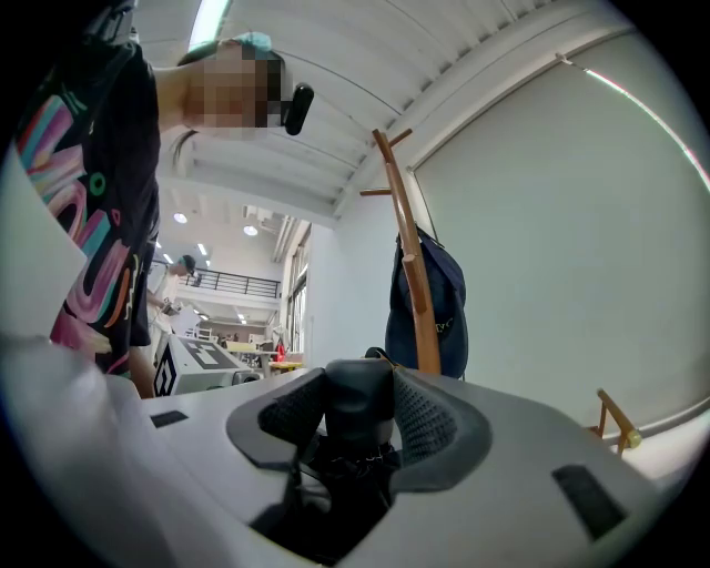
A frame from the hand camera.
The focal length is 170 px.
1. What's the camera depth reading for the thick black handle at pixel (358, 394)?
9.4 centimetres
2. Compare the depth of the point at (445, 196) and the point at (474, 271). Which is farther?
The point at (445, 196)
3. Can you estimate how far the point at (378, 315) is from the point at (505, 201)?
124.2 centimetres
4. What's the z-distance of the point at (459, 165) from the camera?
102.0 centimetres
